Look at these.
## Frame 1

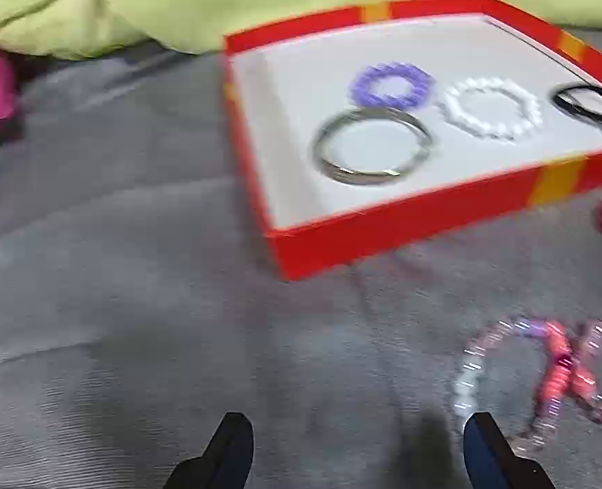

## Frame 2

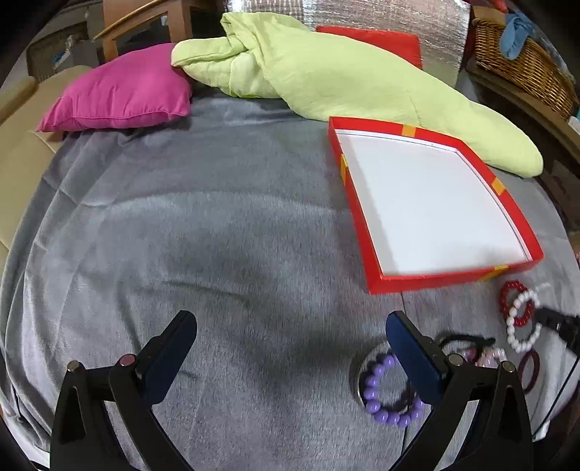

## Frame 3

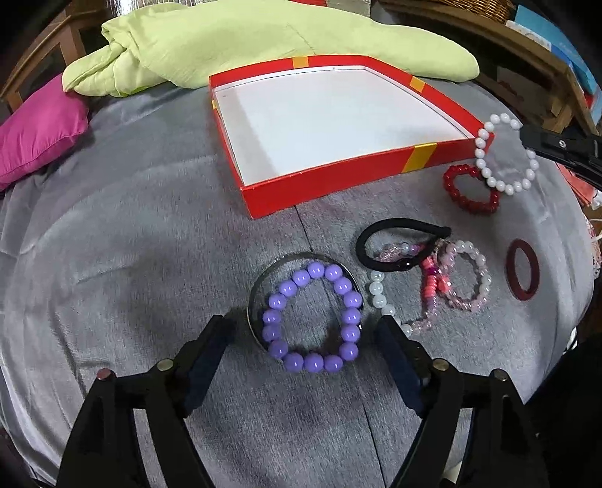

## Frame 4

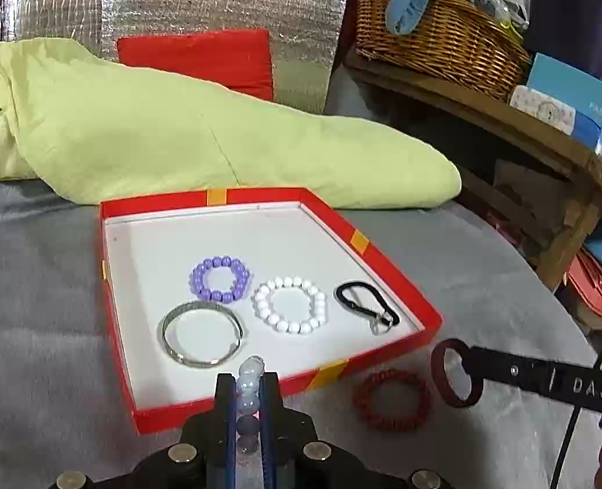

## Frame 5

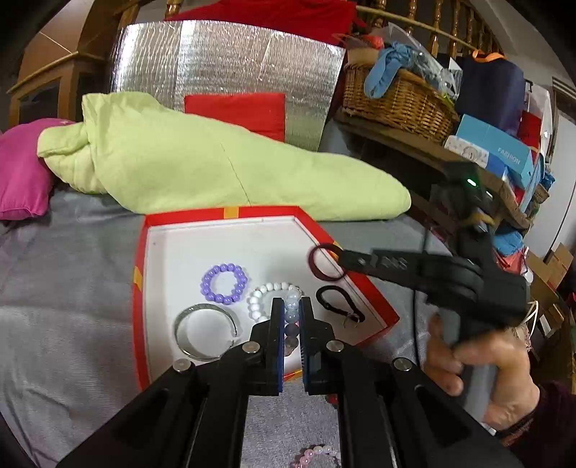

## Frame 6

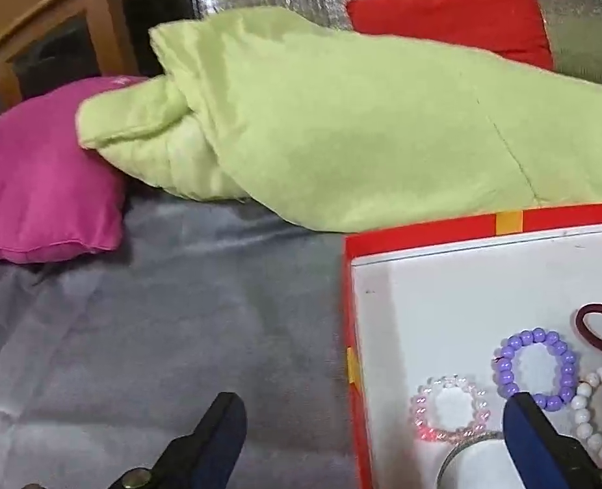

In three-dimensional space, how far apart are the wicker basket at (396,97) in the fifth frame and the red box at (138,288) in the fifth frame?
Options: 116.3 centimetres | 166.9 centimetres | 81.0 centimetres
81.0 centimetres
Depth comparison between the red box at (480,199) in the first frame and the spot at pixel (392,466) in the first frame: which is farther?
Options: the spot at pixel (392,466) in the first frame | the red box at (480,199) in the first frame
the red box at (480,199) in the first frame
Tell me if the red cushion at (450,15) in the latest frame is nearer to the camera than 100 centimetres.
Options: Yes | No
Yes
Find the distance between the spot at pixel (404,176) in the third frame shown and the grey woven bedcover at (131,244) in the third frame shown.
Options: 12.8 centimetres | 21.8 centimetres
21.8 centimetres
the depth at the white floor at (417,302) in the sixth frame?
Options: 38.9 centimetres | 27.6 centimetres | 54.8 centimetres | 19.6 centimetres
27.6 centimetres
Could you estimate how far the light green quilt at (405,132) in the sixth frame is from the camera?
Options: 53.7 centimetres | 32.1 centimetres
32.1 centimetres
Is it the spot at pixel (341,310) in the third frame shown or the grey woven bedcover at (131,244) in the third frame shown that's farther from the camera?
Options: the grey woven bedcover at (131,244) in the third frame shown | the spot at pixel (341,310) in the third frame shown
the grey woven bedcover at (131,244) in the third frame shown
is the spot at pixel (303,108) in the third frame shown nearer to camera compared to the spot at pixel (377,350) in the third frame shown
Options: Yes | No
No
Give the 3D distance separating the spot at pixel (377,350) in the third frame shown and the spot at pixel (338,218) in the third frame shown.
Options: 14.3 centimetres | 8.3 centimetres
8.3 centimetres
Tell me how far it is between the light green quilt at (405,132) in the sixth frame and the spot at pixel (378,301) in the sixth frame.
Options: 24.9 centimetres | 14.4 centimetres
14.4 centimetres
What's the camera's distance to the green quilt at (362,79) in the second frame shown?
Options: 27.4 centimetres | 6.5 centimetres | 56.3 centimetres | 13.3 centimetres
27.4 centimetres
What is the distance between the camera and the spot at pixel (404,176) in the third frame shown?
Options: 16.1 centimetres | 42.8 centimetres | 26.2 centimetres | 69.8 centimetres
16.1 centimetres
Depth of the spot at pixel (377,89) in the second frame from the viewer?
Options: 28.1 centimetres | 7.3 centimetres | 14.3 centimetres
28.1 centimetres
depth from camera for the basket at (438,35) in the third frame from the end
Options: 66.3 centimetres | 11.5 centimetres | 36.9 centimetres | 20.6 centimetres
66.3 centimetres
